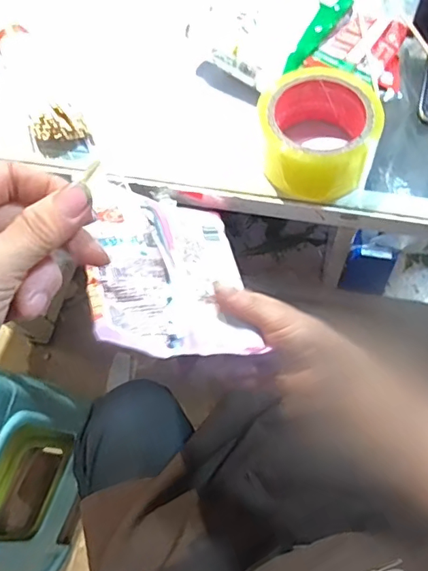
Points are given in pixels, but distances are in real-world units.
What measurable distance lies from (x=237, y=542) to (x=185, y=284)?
31.6cm

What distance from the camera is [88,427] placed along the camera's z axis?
59.1 cm

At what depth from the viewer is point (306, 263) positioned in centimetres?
56.8

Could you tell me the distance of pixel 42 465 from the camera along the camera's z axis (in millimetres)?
1092

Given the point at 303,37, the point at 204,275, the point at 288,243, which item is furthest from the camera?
the point at 288,243

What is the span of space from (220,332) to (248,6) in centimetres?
31.8

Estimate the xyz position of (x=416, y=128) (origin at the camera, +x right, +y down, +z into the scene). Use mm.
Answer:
(199, -154, 445)

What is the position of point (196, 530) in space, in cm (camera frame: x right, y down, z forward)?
(-1.4, 23.7, 48.5)

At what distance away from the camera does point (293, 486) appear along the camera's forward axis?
50.8cm

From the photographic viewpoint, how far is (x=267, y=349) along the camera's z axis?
34.7cm

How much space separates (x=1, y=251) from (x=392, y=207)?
12.52 inches

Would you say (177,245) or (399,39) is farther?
(399,39)

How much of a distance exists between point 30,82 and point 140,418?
378 mm

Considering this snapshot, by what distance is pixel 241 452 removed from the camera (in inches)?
20.73

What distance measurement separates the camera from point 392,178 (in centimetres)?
46.4

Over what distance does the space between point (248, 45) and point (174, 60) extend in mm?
91

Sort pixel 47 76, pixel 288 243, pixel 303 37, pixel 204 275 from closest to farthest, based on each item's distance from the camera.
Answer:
pixel 204 275, pixel 303 37, pixel 47 76, pixel 288 243

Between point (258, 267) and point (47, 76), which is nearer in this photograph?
point (47, 76)

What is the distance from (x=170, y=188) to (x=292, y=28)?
188 millimetres

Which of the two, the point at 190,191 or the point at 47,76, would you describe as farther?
the point at 47,76

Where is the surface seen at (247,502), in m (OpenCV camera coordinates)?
(0.038, 0.228, 0.520)

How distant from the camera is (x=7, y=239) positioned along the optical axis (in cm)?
19.8

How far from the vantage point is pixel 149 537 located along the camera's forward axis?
1.629 ft
